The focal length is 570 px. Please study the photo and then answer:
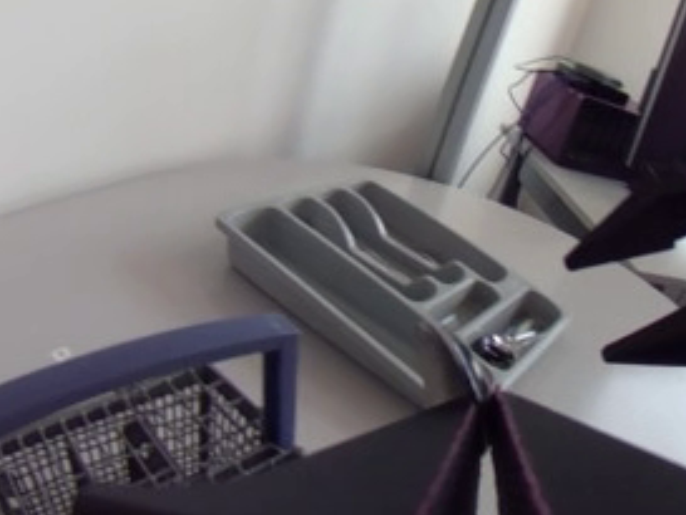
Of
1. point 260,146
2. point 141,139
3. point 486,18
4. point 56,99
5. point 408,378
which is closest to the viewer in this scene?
point 408,378

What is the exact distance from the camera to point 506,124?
5.308 ft

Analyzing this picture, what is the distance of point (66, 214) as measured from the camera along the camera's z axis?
0.680 meters

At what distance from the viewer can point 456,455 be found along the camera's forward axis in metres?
0.069

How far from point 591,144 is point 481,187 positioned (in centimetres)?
41.3

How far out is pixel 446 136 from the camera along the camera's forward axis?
1035mm

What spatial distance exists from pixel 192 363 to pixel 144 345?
0.021 meters

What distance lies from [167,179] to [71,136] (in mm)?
167

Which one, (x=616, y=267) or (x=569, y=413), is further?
(x=616, y=267)

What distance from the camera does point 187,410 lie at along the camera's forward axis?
322 mm

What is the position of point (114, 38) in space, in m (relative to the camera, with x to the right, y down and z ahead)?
(-0.316, -0.279, 0.675)

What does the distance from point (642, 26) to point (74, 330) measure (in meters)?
2.186

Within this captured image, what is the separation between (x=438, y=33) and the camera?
1262 mm

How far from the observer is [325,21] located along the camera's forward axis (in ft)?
3.160

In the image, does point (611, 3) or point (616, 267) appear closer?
point (616, 267)

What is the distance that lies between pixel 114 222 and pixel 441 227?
17.21 inches

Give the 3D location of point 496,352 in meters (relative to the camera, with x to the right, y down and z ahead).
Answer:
(0.165, 0.105, 0.601)

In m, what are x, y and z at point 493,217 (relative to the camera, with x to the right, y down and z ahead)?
(0.265, -0.072, 0.980)

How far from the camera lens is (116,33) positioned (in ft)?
2.208

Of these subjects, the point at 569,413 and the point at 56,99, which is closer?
the point at 569,413

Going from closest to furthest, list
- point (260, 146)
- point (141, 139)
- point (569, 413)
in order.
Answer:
point (569, 413) → point (141, 139) → point (260, 146)

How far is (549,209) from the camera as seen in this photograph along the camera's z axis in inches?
54.92

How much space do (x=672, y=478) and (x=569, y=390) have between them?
1.970 ft
